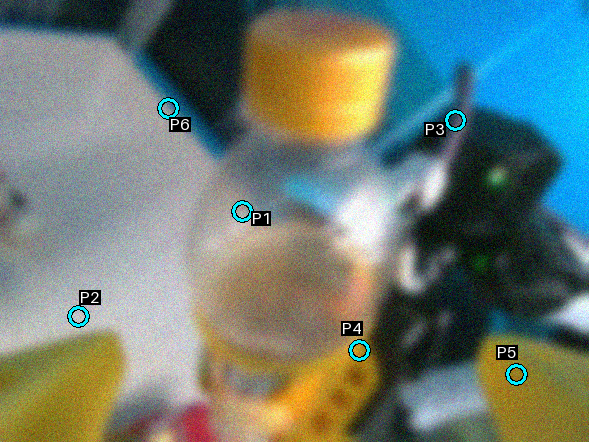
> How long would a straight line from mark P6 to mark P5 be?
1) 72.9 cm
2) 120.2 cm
1)
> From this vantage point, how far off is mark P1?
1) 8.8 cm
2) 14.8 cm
1)
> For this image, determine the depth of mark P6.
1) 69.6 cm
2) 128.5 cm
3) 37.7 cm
1)
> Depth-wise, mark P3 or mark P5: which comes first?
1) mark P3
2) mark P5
2)
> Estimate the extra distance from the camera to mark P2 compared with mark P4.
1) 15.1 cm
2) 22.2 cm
2)
